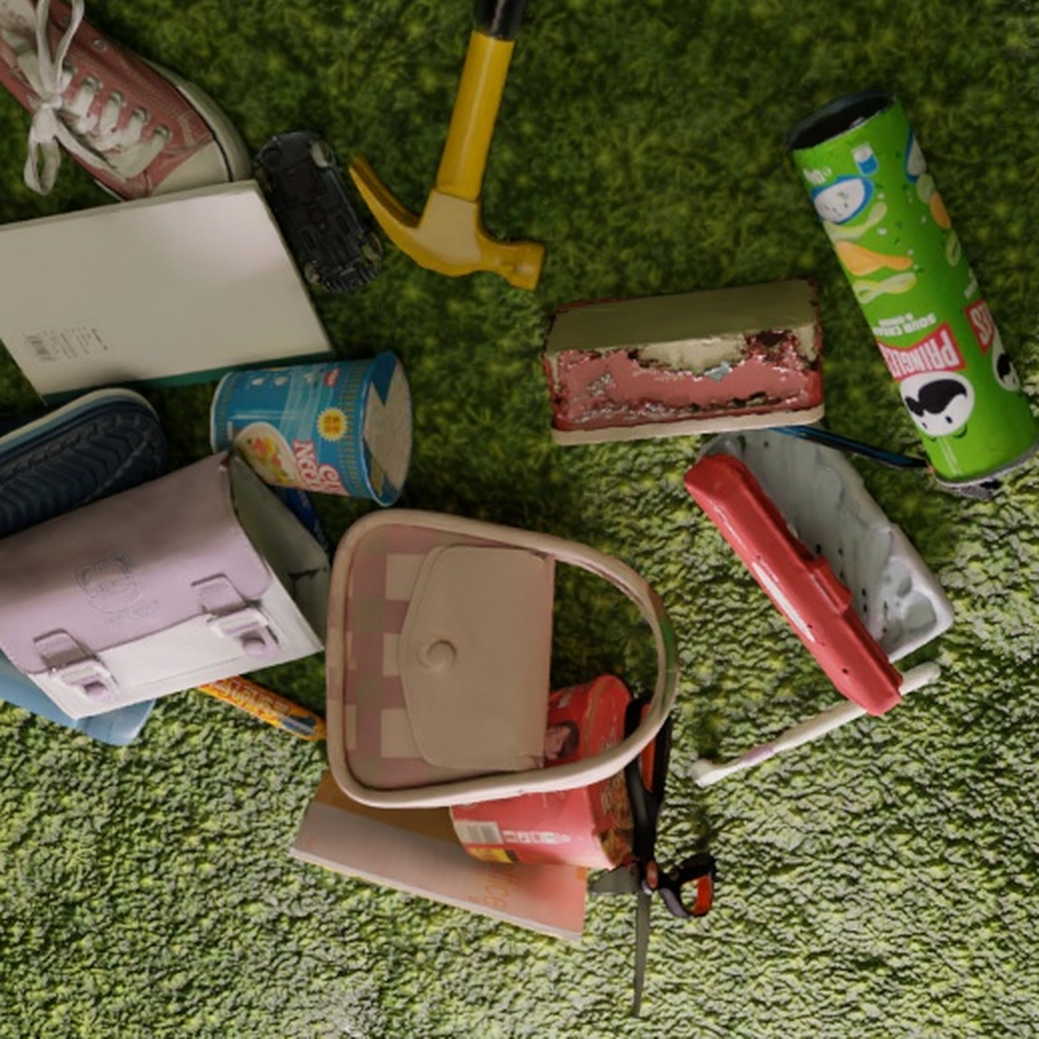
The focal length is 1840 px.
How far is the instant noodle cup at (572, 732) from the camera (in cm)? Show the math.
Edges: (600, 674), (599, 870)
Physical size parallel to the image plane ≈ 13.5 cm
Apparent size = √((600 − 599)² + (870 − 674)²) = 196 px
Depth = focal length × physical size ÷ apparent size = 1840 × 13.5 ÷ 196 = 126.7 cm
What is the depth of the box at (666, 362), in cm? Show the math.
Edges: (544, 375), (822, 350)
Physical size parallel to the image plane ≈ 17.0 cm
Apparent size = √((822 − 544)² + (375 − 350)²) = 279 px
Depth = focal length × physical size ÷ apparent size = 1840 × 17.0 ÷ 279 = 112.1 cm
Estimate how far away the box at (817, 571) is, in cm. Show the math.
Edges: (710, 443), (900, 696)
Physical size parallel to the image plane ≈ 20.5 cm
Apparent size = √((900 − 710)² + (696 − 443)²) = 316 px
Depth = focal length × physical size ÷ apparent size = 1840 × 20.5 ÷ 316 = 119.4 cm
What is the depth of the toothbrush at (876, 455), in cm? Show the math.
Edges: (775, 427), (995, 495)
Physical size parallel to the image plane ≈ 14.5 cm
Apparent size = √((995 − 775)² + (495 − 427)²) = 230 px
Depth = focal length × physical size ÷ apparent size = 1840 × 14.5 ÷ 230 = 116.0 cm
